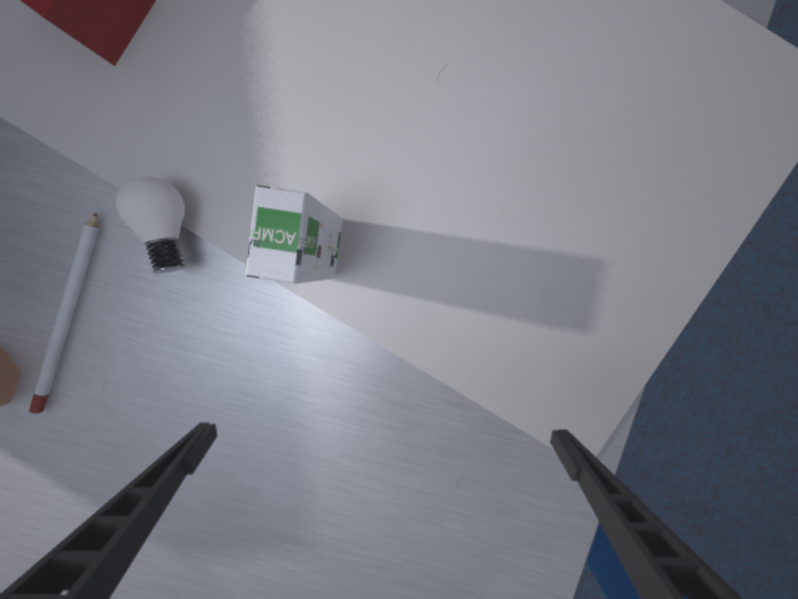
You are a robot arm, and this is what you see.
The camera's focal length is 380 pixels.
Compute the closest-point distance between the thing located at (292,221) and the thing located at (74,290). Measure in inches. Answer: 5.0
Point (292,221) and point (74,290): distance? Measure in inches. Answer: 7.1
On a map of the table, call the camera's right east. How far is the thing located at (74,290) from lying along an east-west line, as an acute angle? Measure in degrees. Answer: 69
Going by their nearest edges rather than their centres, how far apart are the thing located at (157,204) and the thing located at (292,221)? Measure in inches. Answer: 2.5
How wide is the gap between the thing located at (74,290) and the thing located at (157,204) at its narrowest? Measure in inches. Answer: 1.2
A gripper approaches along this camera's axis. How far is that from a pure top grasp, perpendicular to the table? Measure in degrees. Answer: 5
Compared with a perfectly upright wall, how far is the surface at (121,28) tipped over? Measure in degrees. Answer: 0
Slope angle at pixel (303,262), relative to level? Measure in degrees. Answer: 89
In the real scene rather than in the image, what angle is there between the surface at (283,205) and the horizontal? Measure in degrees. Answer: 0
